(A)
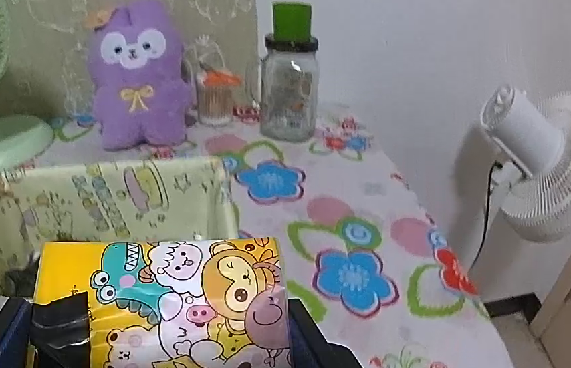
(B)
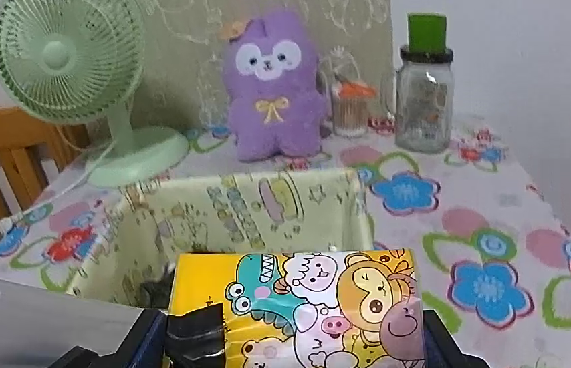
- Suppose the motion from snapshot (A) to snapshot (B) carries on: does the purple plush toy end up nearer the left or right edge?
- right
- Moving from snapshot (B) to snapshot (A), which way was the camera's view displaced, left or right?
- right
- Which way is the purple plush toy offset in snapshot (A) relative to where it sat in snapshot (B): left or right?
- left
